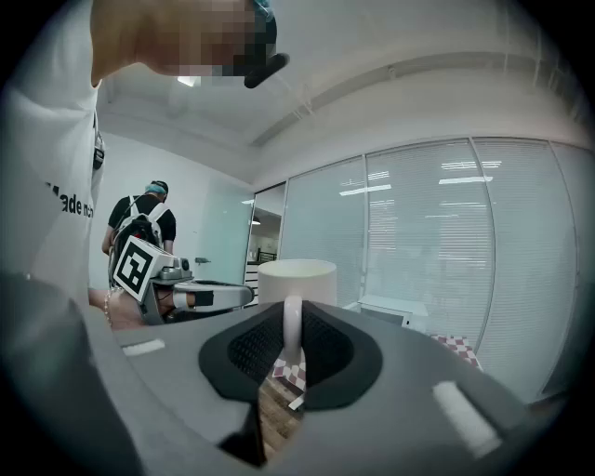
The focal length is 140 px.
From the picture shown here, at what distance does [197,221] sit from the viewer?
2.120 metres

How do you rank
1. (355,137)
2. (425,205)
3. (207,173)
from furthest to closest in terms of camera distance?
1. (207,173)
2. (355,137)
3. (425,205)

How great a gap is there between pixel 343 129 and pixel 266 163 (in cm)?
176.2

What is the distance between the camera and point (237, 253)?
2699mm

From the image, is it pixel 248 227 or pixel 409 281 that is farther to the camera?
pixel 248 227

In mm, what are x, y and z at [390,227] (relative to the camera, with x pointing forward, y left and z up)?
(1225, -905, 86)

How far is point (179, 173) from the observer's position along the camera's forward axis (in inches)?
72.90

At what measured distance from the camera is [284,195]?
2.255 metres

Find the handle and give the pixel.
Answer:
(291,328)

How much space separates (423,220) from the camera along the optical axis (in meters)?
1.029

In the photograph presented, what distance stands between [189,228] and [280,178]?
5.923 feet

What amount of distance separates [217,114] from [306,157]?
84.40 inches

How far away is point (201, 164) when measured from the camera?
2.118 meters

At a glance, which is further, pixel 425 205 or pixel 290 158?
pixel 290 158

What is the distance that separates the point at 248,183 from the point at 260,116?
4.659ft

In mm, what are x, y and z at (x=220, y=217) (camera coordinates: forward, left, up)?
(2441, 1463, 360)

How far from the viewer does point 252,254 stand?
2.898 metres

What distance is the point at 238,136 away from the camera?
2677 millimetres
